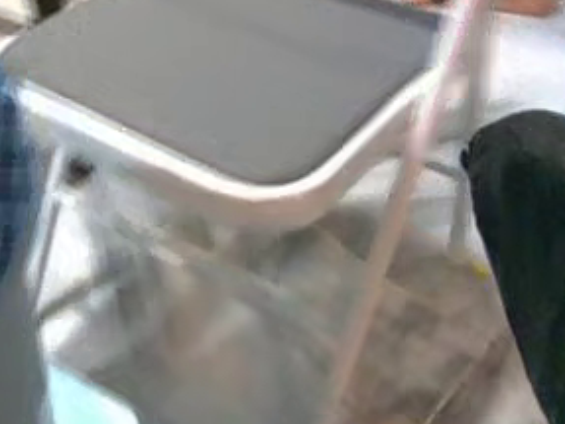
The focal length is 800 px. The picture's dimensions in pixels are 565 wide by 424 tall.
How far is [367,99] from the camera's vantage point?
0.703 meters

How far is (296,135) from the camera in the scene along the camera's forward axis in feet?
2.155

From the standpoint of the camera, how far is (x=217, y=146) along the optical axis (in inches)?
25.19

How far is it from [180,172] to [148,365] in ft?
1.443

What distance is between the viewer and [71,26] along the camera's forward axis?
0.786m

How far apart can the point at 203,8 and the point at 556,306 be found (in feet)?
2.508

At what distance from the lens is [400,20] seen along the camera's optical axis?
79.8 centimetres

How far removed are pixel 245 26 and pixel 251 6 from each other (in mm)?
39

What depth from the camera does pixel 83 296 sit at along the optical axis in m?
1.059

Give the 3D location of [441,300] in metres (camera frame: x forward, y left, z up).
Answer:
(1.056, -0.192, -0.106)

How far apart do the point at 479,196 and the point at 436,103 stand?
65.1 centimetres

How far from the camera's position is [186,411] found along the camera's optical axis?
3.130ft

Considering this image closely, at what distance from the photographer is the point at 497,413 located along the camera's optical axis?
37.99 inches

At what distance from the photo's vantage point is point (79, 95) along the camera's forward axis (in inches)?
27.43

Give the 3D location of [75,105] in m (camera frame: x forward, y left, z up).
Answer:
(0.686, 0.181, 0.093)

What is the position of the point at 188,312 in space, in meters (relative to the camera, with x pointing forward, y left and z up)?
(1.047, 0.123, -0.128)
